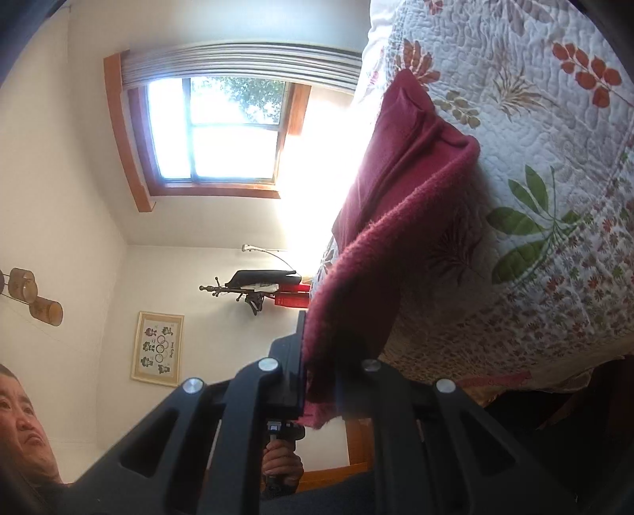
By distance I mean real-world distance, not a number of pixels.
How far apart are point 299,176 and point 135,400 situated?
10.582ft

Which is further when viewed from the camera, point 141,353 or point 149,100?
point 141,353

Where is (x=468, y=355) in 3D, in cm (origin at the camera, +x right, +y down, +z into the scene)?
(25.7, 16.6, 33.6)

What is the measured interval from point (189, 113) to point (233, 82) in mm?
538

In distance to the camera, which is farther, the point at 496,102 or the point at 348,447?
the point at 348,447

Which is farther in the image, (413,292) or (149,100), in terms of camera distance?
(149,100)

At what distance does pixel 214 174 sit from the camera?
8.173 ft

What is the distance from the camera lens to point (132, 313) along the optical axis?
2.41 m

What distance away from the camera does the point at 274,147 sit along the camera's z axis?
232.5 centimetres

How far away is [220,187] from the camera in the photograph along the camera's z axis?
2492mm

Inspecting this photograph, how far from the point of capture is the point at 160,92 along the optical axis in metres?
1.52

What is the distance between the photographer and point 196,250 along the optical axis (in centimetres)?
314.1

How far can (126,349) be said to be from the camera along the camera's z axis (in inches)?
84.69

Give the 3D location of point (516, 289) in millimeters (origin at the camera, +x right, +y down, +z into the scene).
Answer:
(219, 33, 203)

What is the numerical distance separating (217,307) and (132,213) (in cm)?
173.0

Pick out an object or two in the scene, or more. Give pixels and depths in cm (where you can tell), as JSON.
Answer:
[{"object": "coat stand", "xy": [254, 293], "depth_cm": 264.4}, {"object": "bedspread", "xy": [555, 159]}]

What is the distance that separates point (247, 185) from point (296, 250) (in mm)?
1211

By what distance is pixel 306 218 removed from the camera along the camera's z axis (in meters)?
2.96
